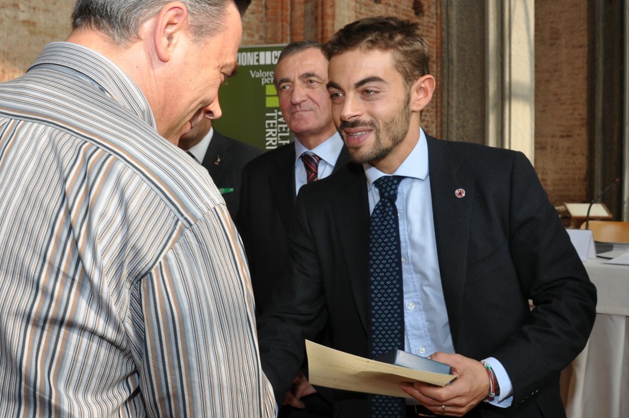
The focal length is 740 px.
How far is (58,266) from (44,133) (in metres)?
0.21

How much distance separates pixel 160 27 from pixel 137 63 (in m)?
0.07

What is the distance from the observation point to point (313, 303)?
7.89ft

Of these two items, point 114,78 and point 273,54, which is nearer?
point 114,78

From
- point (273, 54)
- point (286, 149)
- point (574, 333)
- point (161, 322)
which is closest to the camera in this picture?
point (161, 322)

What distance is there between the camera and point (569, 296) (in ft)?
6.94

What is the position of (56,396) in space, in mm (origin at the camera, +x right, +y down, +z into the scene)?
(-365, 265, 1021)

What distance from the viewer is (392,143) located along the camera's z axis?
90.7 inches

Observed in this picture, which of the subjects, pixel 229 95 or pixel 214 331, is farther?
pixel 229 95

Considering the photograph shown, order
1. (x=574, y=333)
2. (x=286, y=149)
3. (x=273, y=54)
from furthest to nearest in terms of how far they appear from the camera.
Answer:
(x=273, y=54) > (x=286, y=149) > (x=574, y=333)

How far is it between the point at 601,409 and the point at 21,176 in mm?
3229

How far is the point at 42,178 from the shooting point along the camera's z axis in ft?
3.42

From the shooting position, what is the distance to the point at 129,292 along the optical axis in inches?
40.8

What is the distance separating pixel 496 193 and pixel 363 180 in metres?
0.43

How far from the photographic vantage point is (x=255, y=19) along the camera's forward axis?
31.7ft

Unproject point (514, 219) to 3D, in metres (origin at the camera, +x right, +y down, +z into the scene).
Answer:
(0.59, 0.03, 2.20)

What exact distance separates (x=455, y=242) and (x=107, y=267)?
1.37m

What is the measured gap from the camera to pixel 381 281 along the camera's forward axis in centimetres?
222

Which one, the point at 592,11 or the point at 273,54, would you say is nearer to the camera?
the point at 273,54

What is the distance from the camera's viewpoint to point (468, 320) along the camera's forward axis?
2.17 meters

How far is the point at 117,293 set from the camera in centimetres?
102

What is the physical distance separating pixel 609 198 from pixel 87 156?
13740 mm

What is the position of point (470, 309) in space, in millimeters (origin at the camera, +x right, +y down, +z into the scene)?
(453, 293, 2170)
